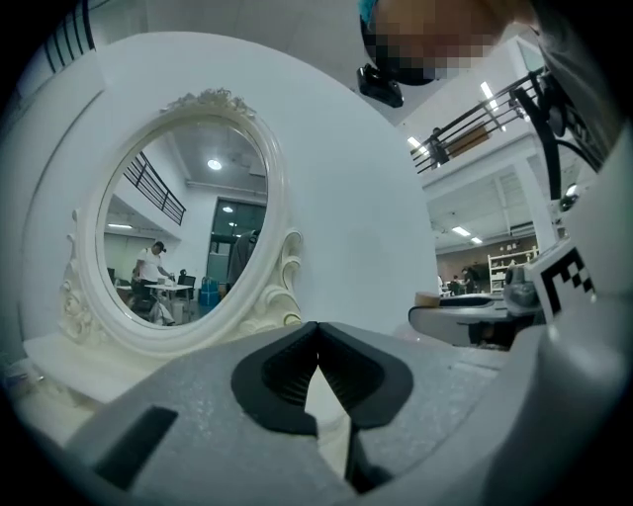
When the spot at (249, 285) and the spot at (378, 124) are compared by distance to the camera, the closer is the spot at (249, 285).
The distance between the camera and the spot at (287, 241) comes out to 30.4 cm.
The scene depth at the spot at (219, 235) is 29.3 cm.
The range from the camera to the spot at (242, 259) is 28.4 cm.
The distance between the camera and the spot at (281, 278) comes out to 29.4 cm.
The scene depth at the spot at (209, 255) is 27.8 cm.
